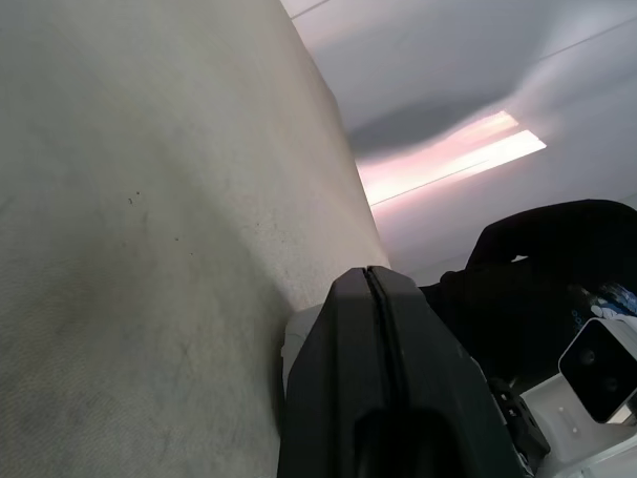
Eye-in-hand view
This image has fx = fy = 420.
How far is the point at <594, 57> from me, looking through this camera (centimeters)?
90.0 cm
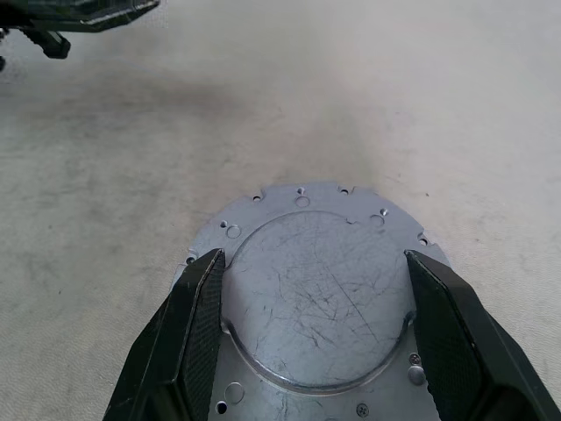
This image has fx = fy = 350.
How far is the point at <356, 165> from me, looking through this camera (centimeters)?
18.1 cm
